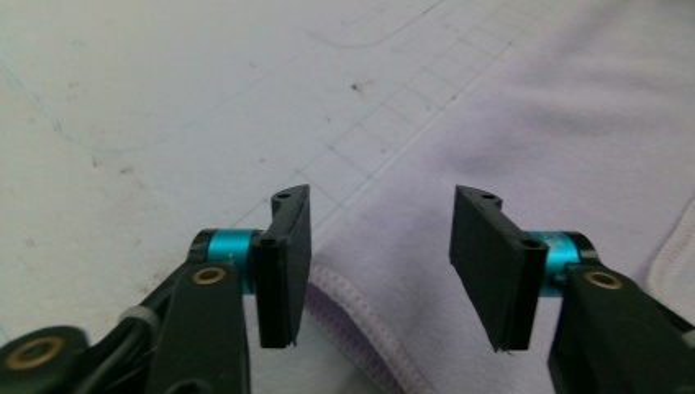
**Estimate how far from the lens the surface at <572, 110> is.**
0.187 metres

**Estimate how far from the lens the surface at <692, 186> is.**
0.164 metres

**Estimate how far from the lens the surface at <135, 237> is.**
0.132 metres

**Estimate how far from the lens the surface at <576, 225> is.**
0.148 metres

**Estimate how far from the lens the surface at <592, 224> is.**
0.149 metres

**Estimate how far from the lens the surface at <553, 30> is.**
0.226 metres

